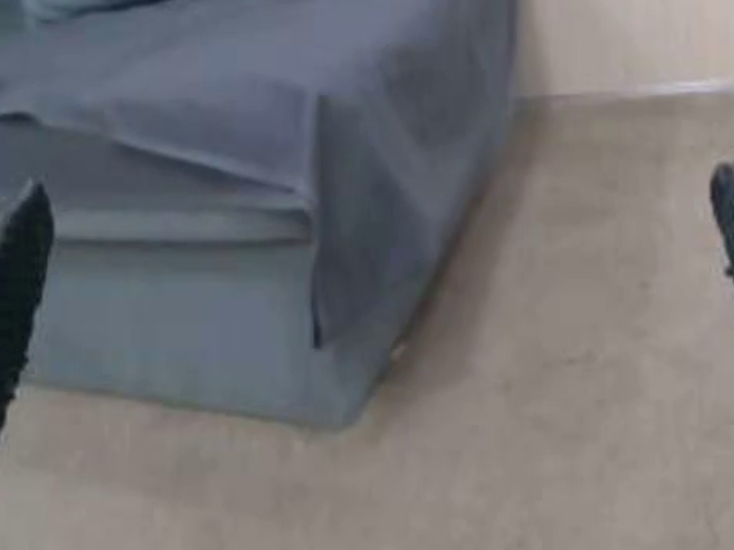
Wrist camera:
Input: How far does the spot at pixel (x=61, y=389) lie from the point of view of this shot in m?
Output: Depth: 0.999 metres.
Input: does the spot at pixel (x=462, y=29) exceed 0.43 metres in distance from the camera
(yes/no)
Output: Yes
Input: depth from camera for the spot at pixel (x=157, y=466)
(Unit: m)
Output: Roughly 0.839 metres from the viewpoint.
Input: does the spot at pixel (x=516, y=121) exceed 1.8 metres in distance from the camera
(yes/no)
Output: No
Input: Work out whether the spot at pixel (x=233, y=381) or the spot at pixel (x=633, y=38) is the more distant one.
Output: The spot at pixel (x=633, y=38) is more distant.
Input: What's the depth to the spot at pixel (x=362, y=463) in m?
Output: 0.782 metres.
